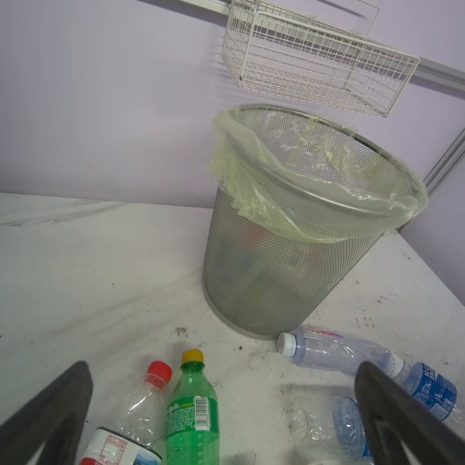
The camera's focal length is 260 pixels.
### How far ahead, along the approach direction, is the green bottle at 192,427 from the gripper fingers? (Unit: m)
To be level with the green bottle at 192,427, the gripper must still advance 0.102 meters.

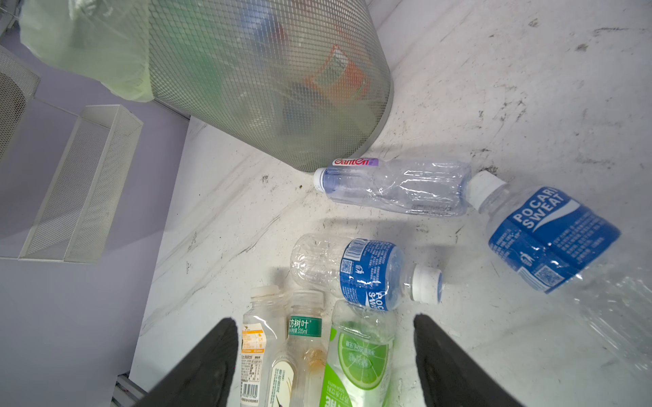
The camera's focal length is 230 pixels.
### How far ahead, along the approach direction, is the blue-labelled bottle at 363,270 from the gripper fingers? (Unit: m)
To be level with the blue-labelled bottle at 363,270, the gripper must still advance 0.103 meters.

